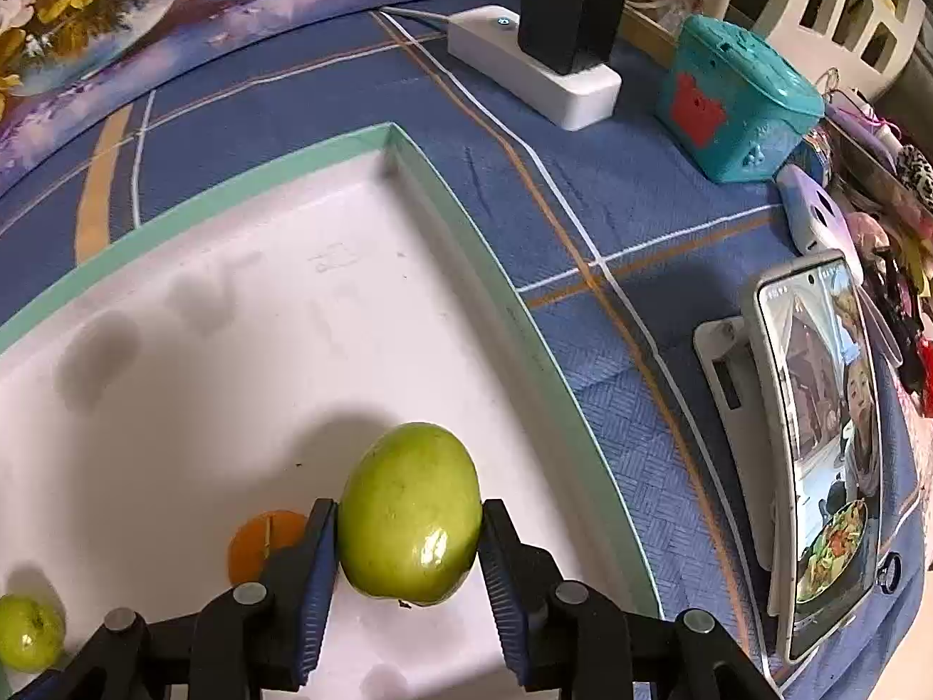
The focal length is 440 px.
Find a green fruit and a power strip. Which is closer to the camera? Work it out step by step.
Green fruit: at (408, 522), depth ~ 9.6 cm
Power strip: at (483, 36), depth ~ 19.3 cm
Comparison: 9.6 < 19.3
Closer: green fruit
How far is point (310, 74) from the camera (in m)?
0.224
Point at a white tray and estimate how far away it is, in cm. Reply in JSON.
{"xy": [211, 374], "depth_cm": 16.5}
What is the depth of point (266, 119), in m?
0.210
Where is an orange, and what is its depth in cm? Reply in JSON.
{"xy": [270, 532], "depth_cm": 11.9}
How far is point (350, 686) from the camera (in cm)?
12.9
